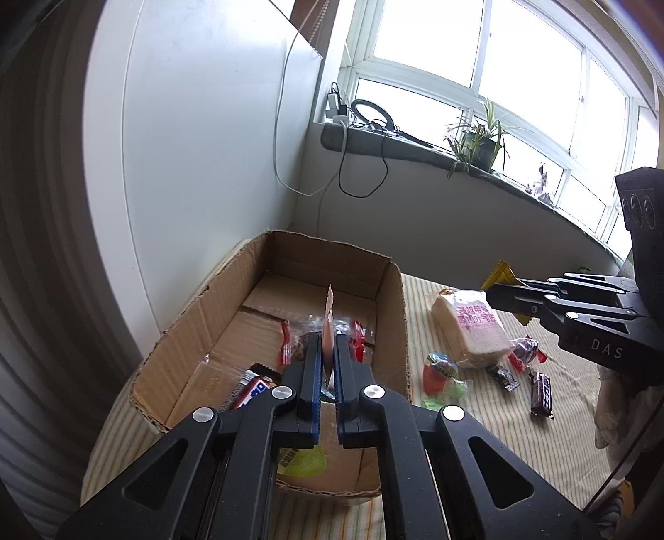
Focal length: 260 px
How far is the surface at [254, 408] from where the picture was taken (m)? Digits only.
0.071
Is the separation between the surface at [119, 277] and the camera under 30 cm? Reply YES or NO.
YES
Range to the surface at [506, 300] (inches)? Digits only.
5.5
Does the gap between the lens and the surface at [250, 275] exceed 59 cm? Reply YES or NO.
NO
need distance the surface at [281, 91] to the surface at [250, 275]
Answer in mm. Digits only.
341
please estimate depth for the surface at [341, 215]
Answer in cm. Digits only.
74.9
